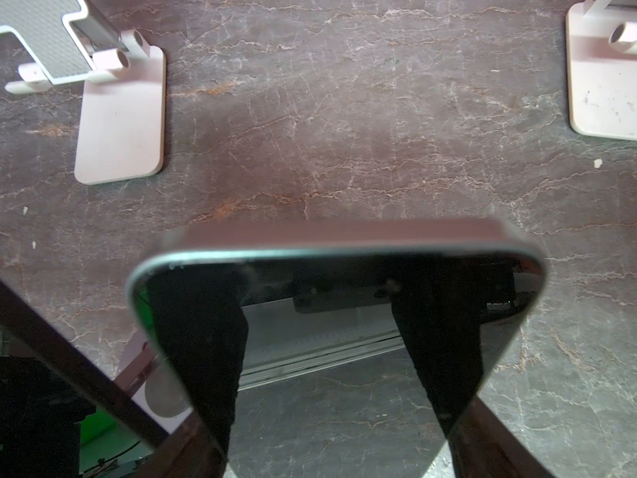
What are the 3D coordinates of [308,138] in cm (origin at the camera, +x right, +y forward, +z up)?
(-0.7, 20.8, 7.2)

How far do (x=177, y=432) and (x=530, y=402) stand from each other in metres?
0.186

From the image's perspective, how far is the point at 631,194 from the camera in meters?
0.170

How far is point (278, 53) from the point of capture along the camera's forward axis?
0.229 meters

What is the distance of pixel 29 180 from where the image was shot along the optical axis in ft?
0.749

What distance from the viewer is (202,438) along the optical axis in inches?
2.92

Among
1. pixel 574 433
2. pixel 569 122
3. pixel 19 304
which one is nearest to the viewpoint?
pixel 19 304

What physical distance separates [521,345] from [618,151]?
0.152 m

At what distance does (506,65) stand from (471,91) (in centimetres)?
3.6

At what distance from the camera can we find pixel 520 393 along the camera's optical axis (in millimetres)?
153

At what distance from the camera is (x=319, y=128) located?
0.209m

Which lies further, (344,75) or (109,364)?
(344,75)

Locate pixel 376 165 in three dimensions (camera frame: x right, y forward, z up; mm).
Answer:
(44, 196, 51)

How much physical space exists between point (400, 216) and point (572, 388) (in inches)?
5.52

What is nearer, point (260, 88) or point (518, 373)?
point (518, 373)

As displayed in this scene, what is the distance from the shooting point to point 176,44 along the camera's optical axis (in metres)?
0.243

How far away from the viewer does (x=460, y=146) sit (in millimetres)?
192

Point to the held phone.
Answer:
(329, 239)
